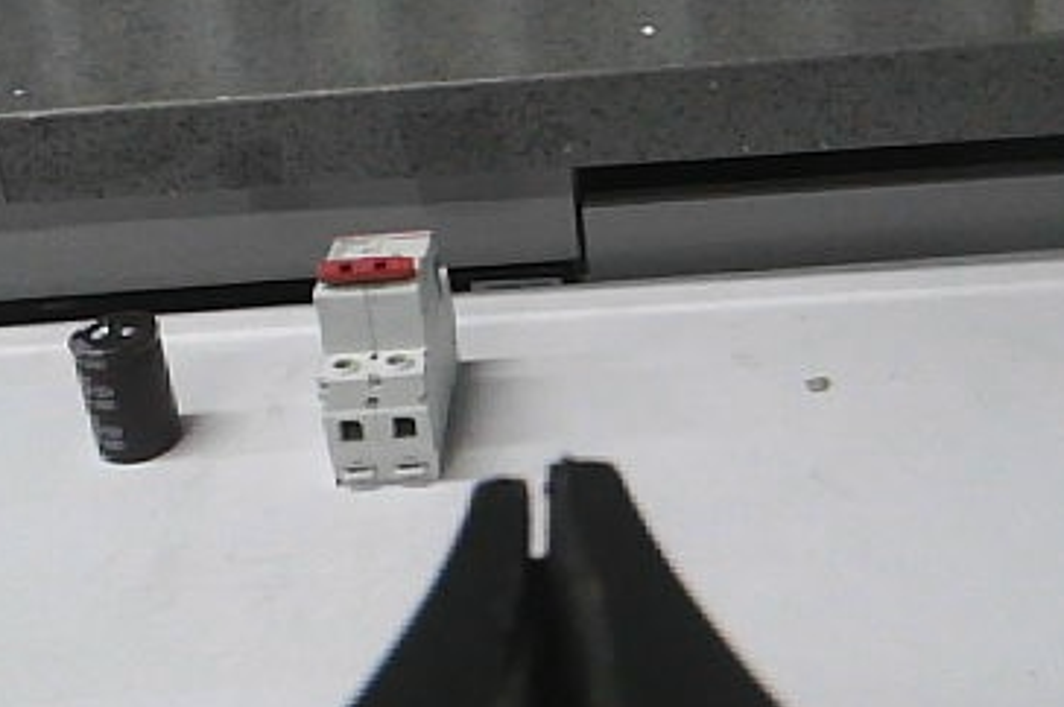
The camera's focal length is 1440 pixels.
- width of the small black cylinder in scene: 28 mm.
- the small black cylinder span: 52 mm.
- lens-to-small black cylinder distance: 491 mm.
